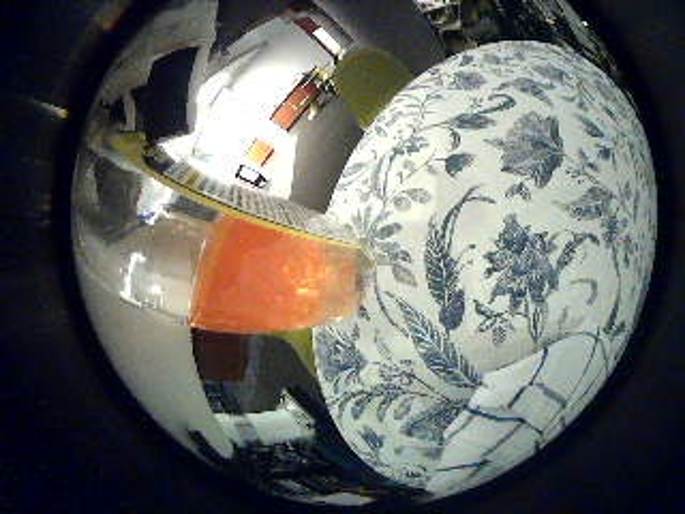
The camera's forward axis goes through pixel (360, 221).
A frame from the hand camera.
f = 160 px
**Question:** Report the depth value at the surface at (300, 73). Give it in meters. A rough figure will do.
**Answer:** 3.28 m

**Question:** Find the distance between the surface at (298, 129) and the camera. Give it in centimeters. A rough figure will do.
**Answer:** 405 cm

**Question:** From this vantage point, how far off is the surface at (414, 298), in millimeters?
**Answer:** 145 mm

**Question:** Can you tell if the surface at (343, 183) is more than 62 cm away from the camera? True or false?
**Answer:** false

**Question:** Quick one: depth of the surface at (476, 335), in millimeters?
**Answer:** 97 mm

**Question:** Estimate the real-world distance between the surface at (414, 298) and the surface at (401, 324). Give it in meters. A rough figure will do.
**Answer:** 0.03 m

